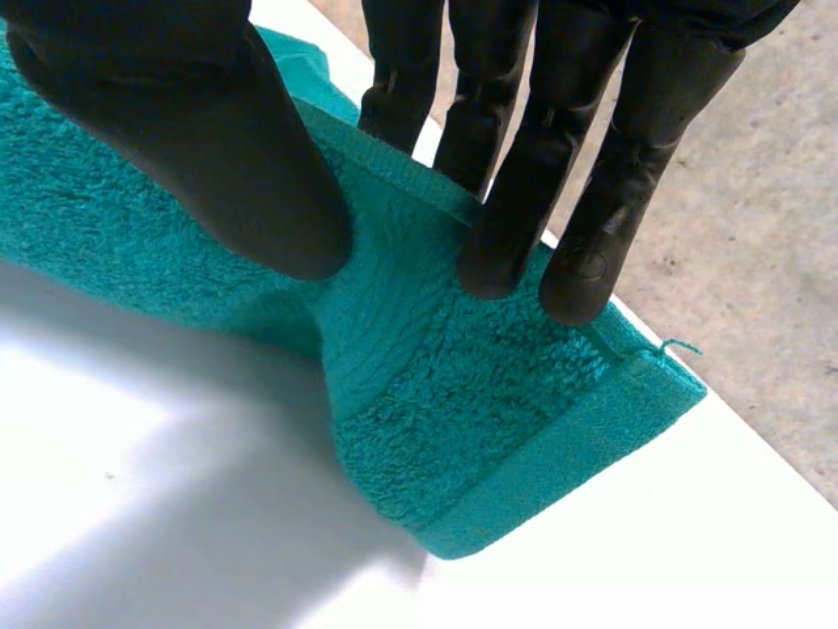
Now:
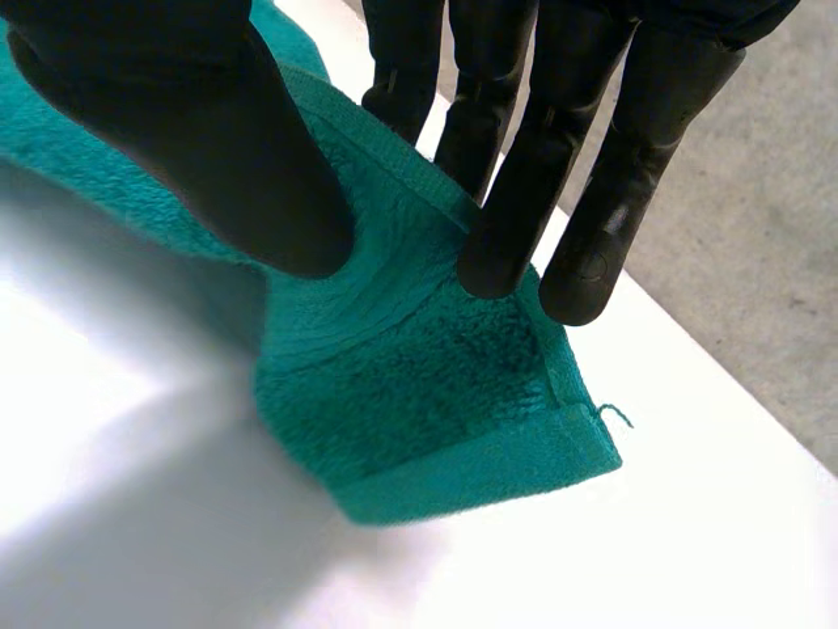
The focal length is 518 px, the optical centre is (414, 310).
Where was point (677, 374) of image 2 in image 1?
[712, 442]
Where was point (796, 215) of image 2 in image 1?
[829, 283]
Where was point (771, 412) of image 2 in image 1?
[810, 482]
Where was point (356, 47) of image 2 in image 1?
hidden
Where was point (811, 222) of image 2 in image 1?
out of view
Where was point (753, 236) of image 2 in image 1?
[785, 302]
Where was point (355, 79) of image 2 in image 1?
hidden
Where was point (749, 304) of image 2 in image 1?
[783, 370]
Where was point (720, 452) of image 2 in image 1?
[762, 527]
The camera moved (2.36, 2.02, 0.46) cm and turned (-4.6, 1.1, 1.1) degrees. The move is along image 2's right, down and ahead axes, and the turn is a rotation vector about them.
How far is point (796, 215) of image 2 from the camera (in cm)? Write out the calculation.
Same point in image 1: (829, 283)
Lens distortion: small
With the camera's turn undone = (829, 283) rotated by (4.6, -1.1, -1.1) degrees = (815, 234)
Parallax in x = 815 - 796 = 19 px
Pixels from centre = 815 - 414 = 401 px
Depth = (focal length * move right - pixels from centre * move ahead) / parallax = (518 * 2.36 - 401 * 0.46) / 19 = (1222.48 - 184.46) / 19 = 1038.02 / 19 = 54.6 cm
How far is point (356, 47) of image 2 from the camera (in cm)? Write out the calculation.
Same point in image 1: hidden, so can't triangulate
Depth by eye ≈ 65.5 cm
